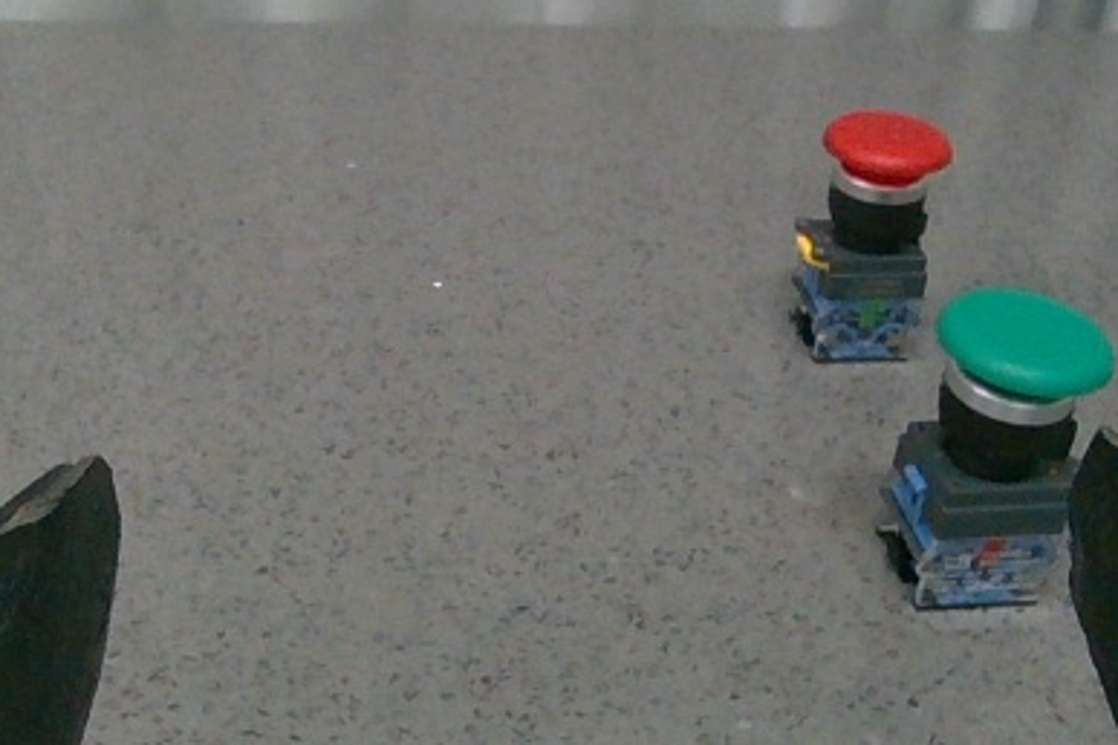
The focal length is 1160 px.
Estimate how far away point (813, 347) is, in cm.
38.5
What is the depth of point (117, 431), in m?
0.345
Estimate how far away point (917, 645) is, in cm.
27.6
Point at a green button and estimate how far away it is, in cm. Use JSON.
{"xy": [1024, 342], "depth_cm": 26.0}
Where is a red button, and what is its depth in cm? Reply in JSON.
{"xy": [888, 151], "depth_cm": 34.5}
